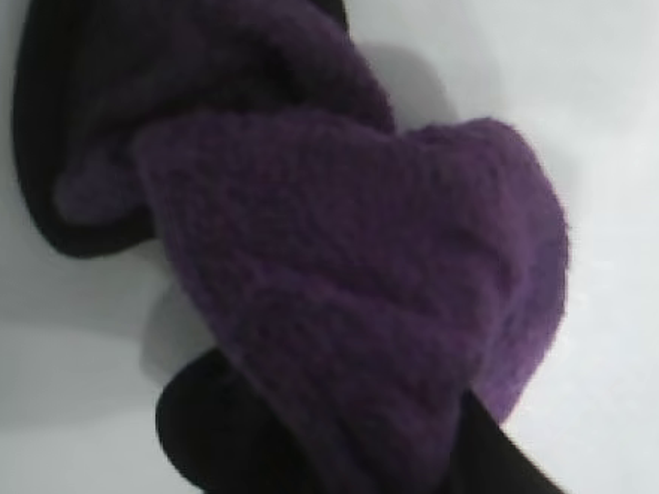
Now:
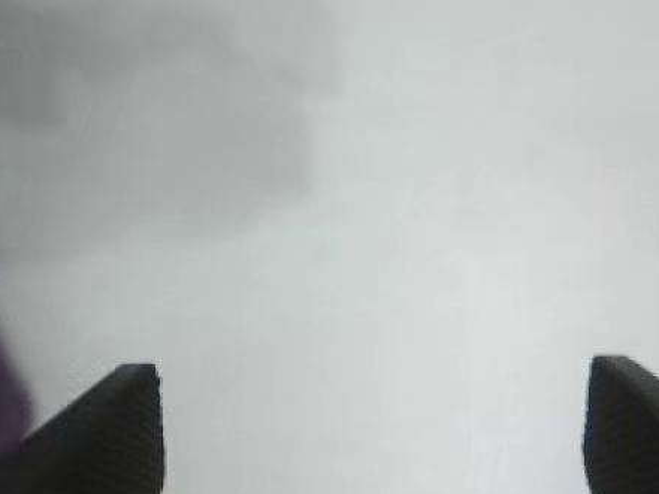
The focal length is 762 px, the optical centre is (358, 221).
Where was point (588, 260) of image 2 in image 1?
out of view
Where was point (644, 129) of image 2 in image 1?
out of view
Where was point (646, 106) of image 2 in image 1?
out of view
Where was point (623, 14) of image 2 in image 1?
out of view
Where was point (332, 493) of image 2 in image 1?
out of view
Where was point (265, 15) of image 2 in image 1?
out of view
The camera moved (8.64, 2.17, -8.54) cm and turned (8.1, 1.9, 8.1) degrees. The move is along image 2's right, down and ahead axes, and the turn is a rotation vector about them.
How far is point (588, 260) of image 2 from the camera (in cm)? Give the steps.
Same point in image 1: out of view, so can't triangulate
Depth: about 25.1 cm
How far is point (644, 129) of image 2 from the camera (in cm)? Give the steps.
Same point in image 1: out of view, so can't triangulate
Depth: about 23.8 cm
